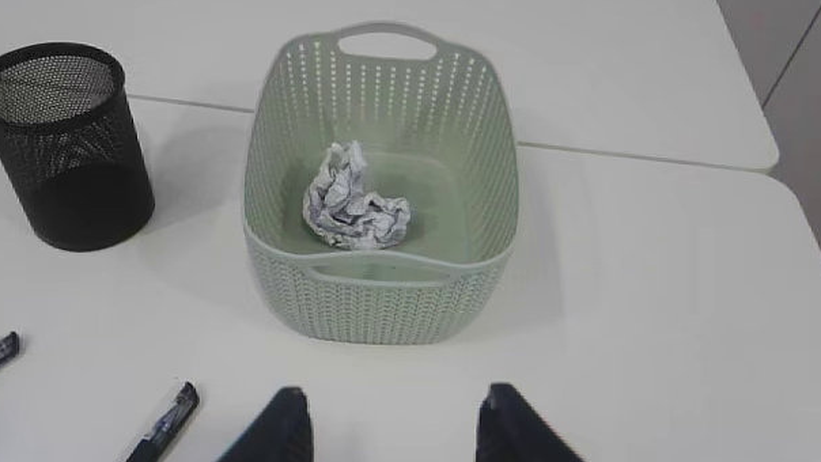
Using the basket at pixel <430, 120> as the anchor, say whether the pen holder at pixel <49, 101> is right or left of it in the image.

Left.

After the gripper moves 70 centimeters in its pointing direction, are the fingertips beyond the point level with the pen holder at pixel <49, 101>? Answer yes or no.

Yes.

